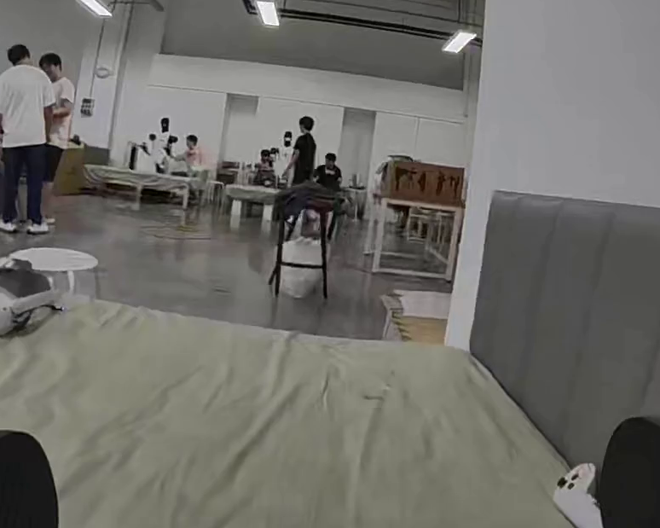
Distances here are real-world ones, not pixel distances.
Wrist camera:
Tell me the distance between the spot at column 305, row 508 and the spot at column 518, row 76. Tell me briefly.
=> 109.7 centimeters or so.
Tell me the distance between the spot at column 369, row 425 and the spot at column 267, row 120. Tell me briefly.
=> 680.4 centimeters or so.
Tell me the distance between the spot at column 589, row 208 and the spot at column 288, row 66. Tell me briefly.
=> 712.6 centimeters or so.
